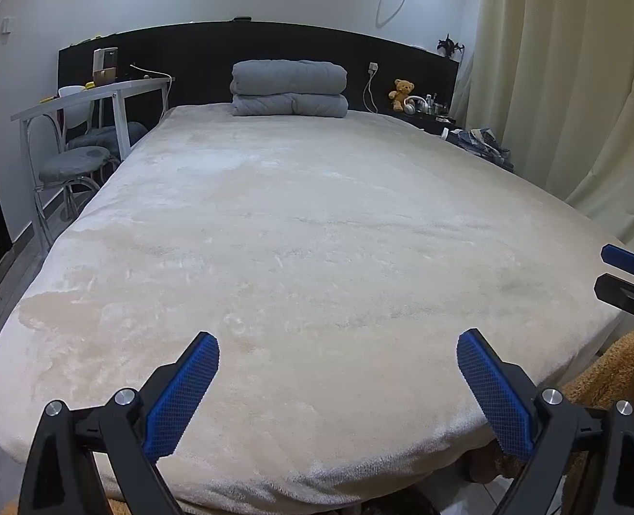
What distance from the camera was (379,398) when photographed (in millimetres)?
237

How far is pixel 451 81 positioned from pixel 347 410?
257.4 centimetres

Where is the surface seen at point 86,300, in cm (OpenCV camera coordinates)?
(-26.9, 5.0, 26.8)

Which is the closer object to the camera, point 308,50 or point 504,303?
point 504,303

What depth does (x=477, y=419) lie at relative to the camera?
235mm

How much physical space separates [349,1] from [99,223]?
212.1 centimetres

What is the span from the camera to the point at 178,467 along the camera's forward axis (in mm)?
162

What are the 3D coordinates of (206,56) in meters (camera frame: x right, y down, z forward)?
(-0.716, -1.243, 1.469)

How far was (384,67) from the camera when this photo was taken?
70.73 inches

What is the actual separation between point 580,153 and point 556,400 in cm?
153.2

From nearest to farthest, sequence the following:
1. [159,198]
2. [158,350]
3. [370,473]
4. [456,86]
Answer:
[370,473] → [158,350] → [159,198] → [456,86]

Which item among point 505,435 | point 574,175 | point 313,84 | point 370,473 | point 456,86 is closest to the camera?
point 505,435

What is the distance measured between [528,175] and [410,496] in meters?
1.683

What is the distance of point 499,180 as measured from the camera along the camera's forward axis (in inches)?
35.12

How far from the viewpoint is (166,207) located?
447 mm

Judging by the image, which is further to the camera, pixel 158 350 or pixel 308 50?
pixel 308 50

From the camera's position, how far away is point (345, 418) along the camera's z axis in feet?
0.718

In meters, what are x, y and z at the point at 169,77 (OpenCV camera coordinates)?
(-0.895, -1.051, 1.377)

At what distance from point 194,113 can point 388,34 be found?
1.497 m

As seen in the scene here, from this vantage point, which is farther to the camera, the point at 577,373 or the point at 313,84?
the point at 313,84

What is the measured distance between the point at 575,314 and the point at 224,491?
0.523m

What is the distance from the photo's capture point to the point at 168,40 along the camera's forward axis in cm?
132.6

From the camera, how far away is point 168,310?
28.3cm
